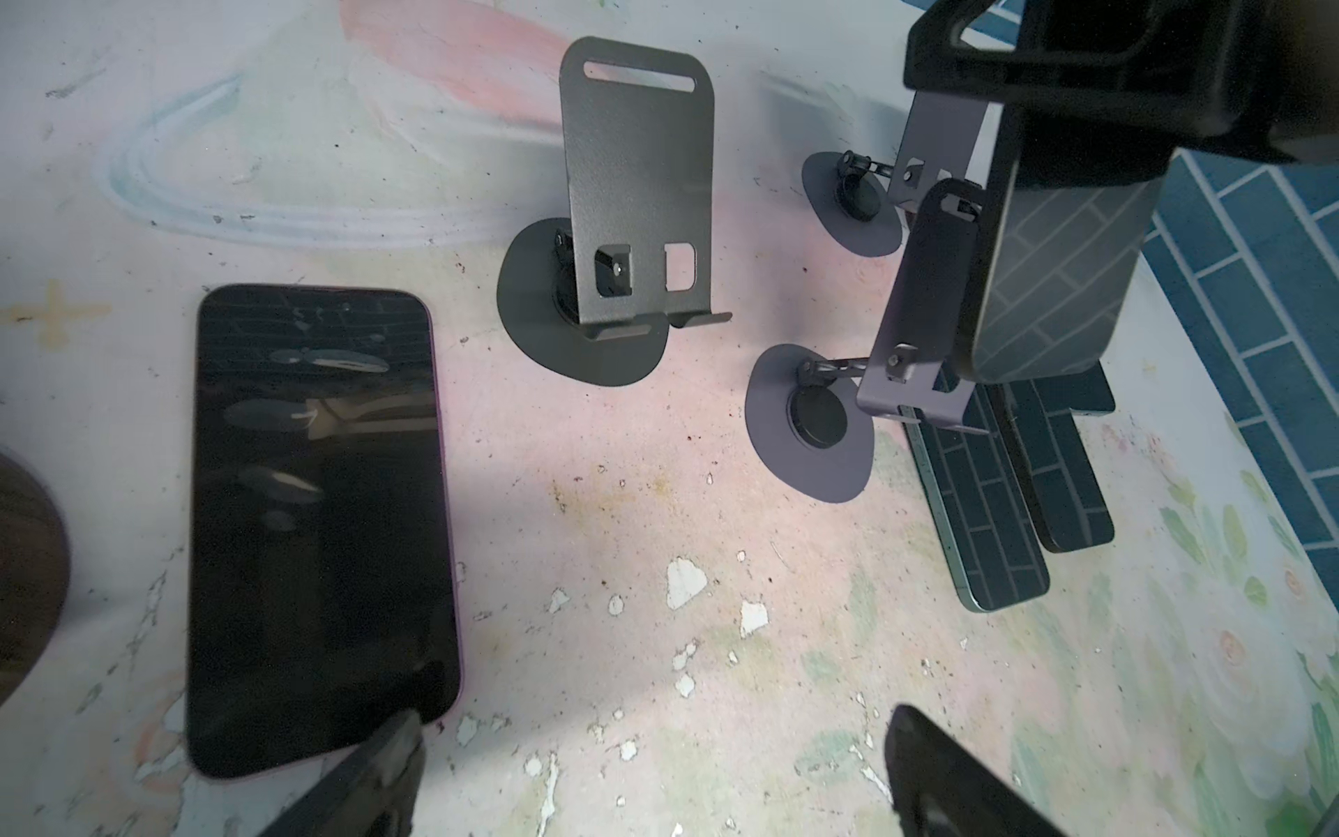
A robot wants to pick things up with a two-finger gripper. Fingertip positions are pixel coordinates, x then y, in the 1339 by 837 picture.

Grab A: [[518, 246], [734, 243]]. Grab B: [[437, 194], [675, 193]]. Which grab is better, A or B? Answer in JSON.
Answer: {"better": "A", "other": "finger_hits_object"}

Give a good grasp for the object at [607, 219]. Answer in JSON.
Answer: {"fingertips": [[534, 234], [724, 228]]}

